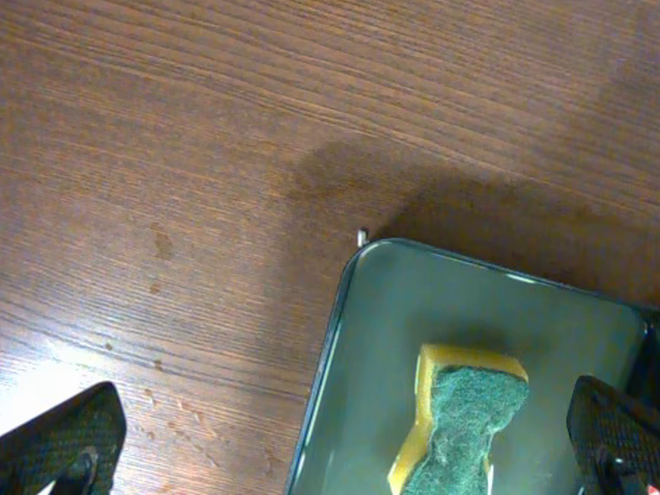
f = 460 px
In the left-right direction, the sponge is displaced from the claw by 6.5 cm to the right.
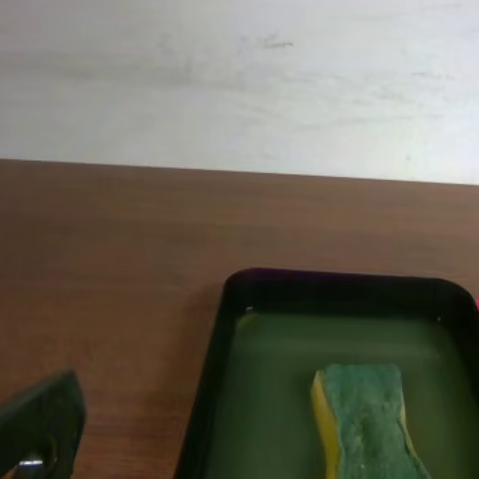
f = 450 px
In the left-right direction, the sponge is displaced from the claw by 3.1 cm to the right.
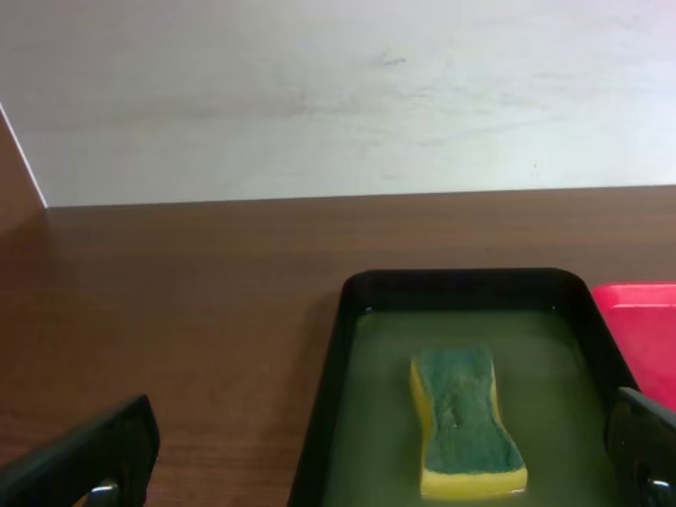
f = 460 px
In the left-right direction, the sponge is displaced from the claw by 4.7 cm to the right.
